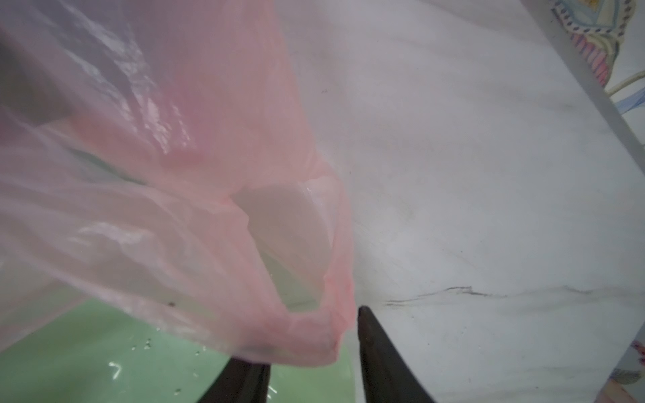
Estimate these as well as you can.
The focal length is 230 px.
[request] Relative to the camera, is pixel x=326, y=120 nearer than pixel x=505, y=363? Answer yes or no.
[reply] Yes.
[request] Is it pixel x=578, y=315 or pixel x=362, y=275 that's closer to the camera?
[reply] Pixel x=362, y=275.
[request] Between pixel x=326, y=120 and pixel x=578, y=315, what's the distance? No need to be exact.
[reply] 15 in.
